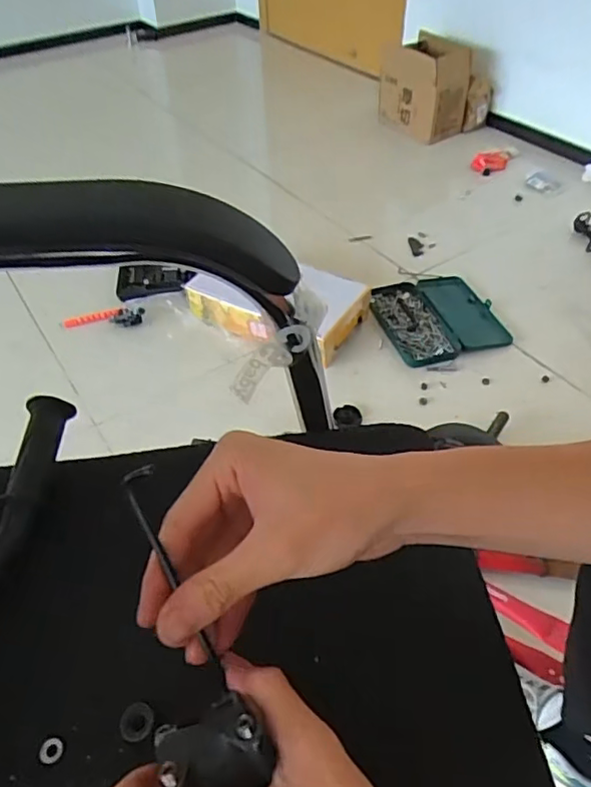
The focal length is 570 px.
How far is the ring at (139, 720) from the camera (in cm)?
31.2
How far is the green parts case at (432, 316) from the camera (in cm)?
124.5
